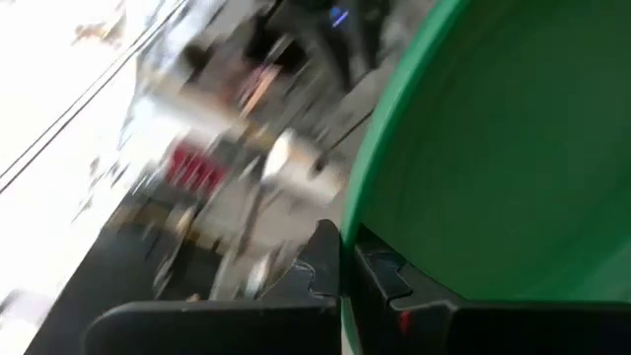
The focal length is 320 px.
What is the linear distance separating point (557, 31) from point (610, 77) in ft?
0.115

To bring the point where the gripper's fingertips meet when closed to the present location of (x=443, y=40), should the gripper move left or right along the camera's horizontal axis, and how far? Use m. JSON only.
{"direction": "right", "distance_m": 0.022}

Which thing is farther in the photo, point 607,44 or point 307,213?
point 307,213

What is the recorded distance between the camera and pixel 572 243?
0.160m

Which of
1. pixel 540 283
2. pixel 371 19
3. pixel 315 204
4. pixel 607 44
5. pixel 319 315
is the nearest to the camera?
pixel 319 315

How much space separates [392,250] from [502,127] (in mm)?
82

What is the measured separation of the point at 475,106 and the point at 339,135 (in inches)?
131.22

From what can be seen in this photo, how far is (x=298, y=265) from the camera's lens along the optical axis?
0.072 m

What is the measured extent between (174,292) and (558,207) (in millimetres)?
2955

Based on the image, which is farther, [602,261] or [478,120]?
[602,261]

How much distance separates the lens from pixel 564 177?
14.5cm

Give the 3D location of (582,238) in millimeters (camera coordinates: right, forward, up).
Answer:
(134, 160, -29)

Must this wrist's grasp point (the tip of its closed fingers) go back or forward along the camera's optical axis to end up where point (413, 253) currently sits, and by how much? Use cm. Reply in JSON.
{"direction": "forward", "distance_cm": 2.5}

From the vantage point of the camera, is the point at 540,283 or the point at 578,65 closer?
the point at 578,65

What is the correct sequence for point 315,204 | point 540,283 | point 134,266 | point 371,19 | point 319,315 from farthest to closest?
point 315,204 → point 134,266 → point 371,19 → point 540,283 → point 319,315

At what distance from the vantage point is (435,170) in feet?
0.418

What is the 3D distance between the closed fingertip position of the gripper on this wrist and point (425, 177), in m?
0.042

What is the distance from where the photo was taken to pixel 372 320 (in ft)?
0.243

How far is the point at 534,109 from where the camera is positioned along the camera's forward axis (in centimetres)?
12.8

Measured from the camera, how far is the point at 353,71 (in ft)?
0.772

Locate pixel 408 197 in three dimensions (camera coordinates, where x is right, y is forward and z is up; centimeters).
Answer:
(3.6, 12.7, -0.7)

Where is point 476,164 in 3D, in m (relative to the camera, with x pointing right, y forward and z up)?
(0.065, 0.131, 0.007)

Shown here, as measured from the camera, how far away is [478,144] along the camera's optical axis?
12.7cm

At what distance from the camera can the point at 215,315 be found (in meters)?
0.035

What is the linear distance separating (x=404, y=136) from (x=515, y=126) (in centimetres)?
5.3

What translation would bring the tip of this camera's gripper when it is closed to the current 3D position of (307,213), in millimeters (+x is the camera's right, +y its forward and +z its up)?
(-123, 3143, -314)

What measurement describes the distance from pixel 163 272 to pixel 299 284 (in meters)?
2.889
